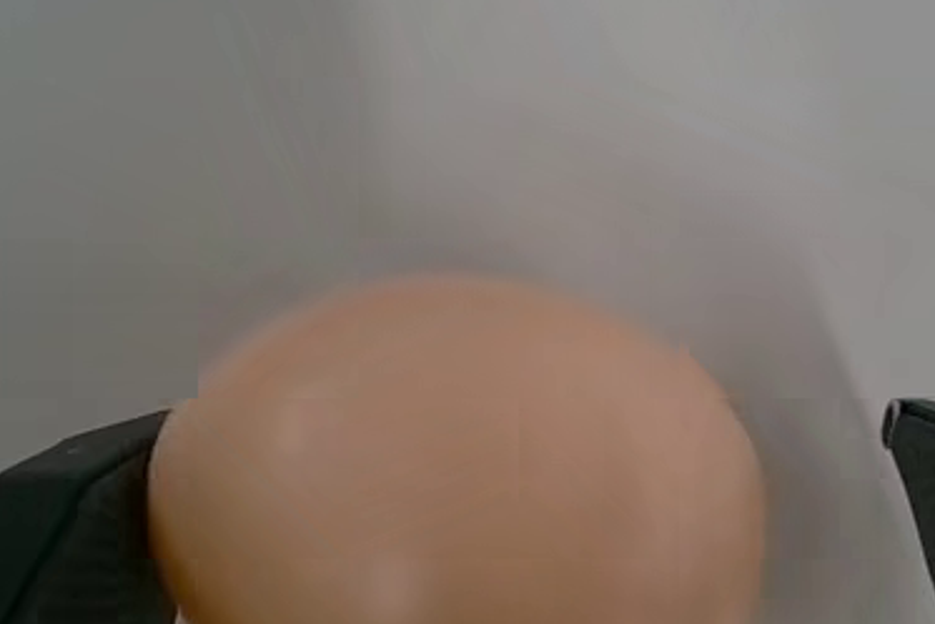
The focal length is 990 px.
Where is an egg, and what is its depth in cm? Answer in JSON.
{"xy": [459, 507], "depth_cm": 7.4}
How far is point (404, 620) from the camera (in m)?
0.073
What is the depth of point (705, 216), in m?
0.123
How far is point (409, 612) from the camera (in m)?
0.073
